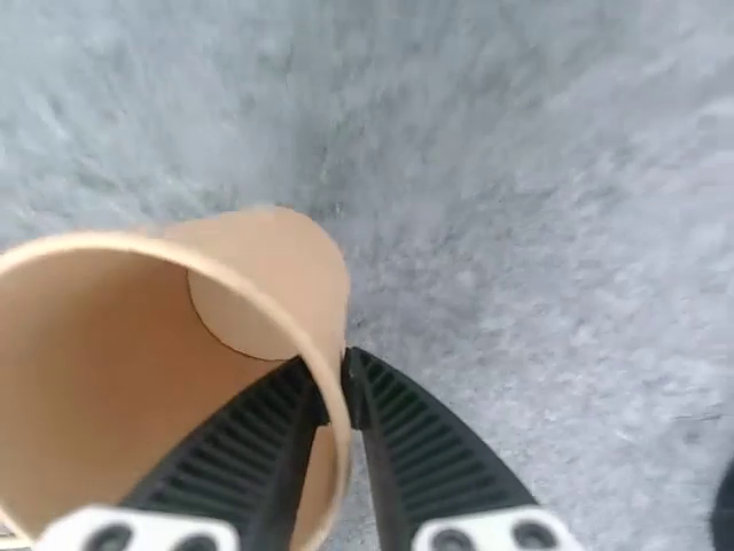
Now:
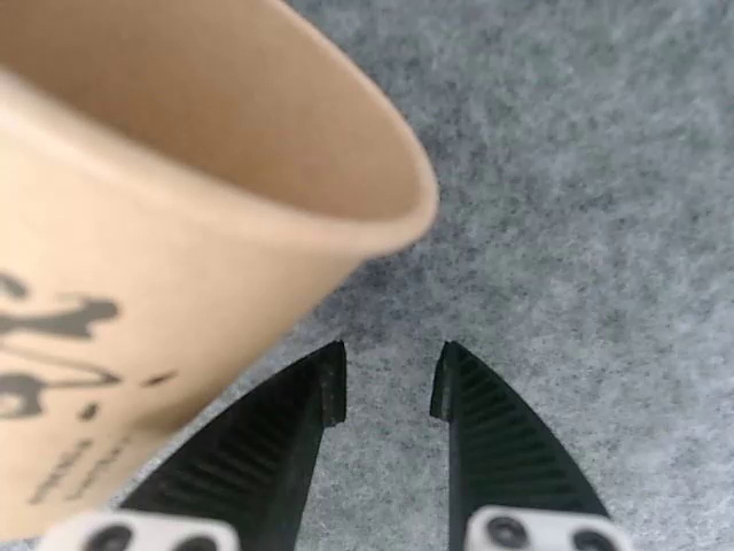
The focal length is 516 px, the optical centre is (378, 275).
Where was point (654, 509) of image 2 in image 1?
hidden
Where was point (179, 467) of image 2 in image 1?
on the gripper
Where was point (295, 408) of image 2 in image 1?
on the gripper
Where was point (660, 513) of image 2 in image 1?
hidden
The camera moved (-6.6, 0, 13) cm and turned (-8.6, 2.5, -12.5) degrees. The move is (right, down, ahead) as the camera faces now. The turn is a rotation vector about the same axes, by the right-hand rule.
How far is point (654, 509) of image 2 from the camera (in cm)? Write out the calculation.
In image 1: hidden, so can't triangulate
Depth ≈ 14.6 cm
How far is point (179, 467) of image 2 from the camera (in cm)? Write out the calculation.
In image 1: it moves with the camera, so can't triangulate
Depth ≈ 8.6 cm
